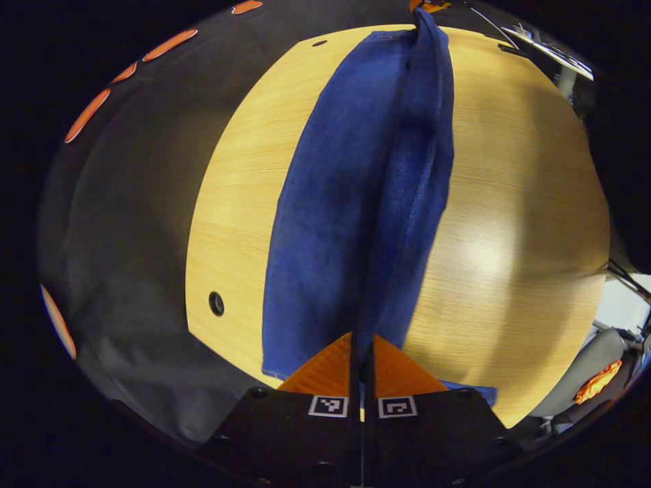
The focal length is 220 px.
Where along the depth axis is the wooden table @ column 523, row 224, counting from the camera? (in meters) Round it. It's roughly 0.14 metres from the lens.
Please identify which of the spot at pixel column 304, row 112 and the spot at pixel column 437, row 227 is nearest the camera. The spot at pixel column 437, row 227 is closer.
I'd like the distance from the camera to the spot at pixel column 286, row 259. (in meters) Round it. I'd estimate 0.21 metres.
how far the wooden table @ column 523, row 224 from the spot at pixel column 286, row 259
(in meters) Round it. About 0.24 metres, straight-line.
Which is more close to camera, the spot at pixel column 498, row 266 or the spot at pixel column 318, row 374? The spot at pixel column 318, row 374, by the look of it.
Estimate the distance from the camera to the spot at pixel column 460, row 206. (in meters) Round it. Roughly 0.17 metres.
What is the direct line distance between the spot at pixel column 492, row 222 and the spot at pixel column 498, row 266? (in meters) Round it. Around 0.05 metres.
For this image, determine the depth of the spot at pixel column 492, row 222. (in meters) Round it. The spot at pixel column 492, row 222 sits about 0.16 metres away.
